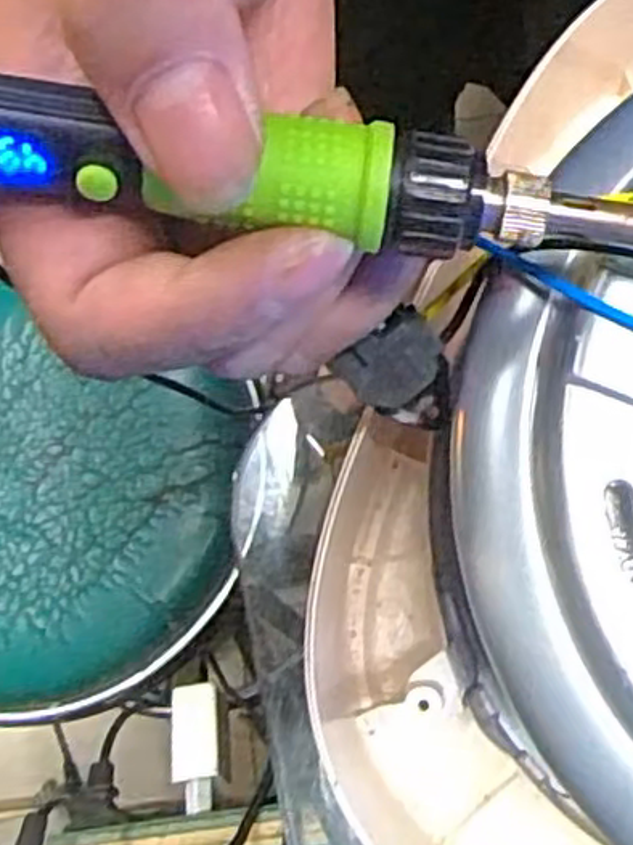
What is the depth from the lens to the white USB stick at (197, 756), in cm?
53.3
